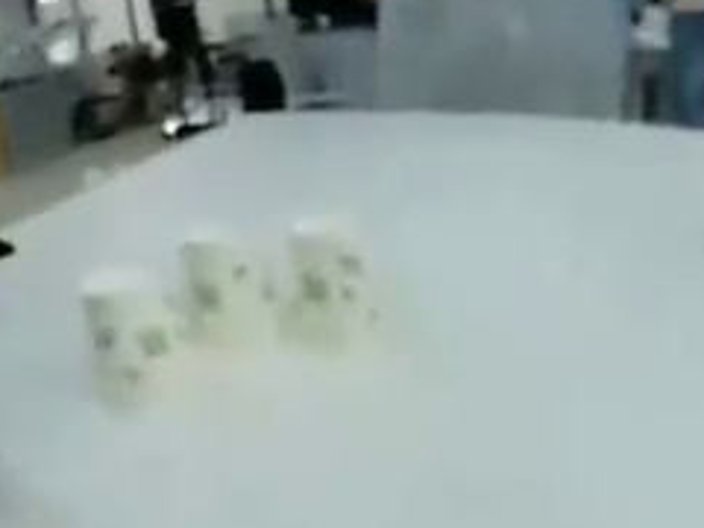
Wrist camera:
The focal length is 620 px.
depth from camera for the cup at [136, 344]
(in inches)
=> 14.3
Before I do anything, I need to know how wide the cup at [136, 344] is. (in inches)
=> 2.3
